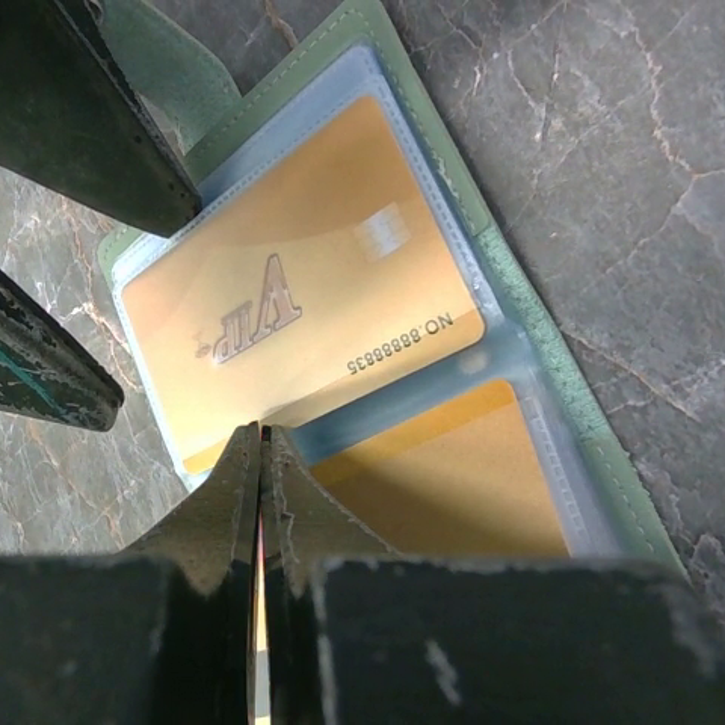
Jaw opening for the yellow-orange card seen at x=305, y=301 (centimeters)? 5.5 centimeters
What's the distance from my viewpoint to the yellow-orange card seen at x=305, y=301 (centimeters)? 14.2 centimeters
